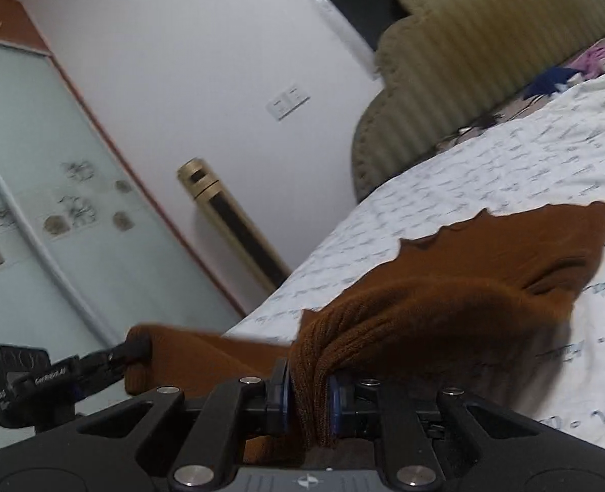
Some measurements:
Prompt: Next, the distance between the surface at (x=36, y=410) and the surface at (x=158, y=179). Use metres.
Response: roughly 1.55 m

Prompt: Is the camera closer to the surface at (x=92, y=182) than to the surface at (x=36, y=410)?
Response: no

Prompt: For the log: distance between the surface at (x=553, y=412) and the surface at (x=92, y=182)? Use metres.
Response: roughly 1.54 m

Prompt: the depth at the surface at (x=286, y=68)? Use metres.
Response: roughly 1.53 m

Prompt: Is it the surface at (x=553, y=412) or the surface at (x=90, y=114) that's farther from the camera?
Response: the surface at (x=90, y=114)

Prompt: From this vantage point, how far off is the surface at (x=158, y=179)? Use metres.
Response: roughly 1.65 m

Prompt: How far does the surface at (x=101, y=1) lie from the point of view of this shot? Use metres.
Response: roughly 1.46 m

